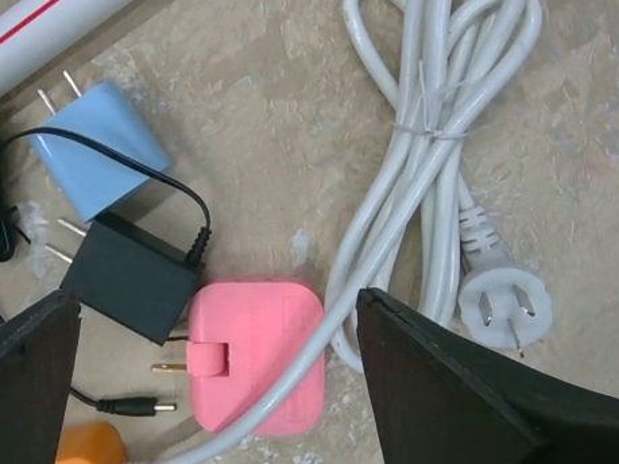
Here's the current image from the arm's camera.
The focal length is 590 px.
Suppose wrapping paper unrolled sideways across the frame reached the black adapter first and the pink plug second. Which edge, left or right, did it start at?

left

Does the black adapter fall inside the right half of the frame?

no

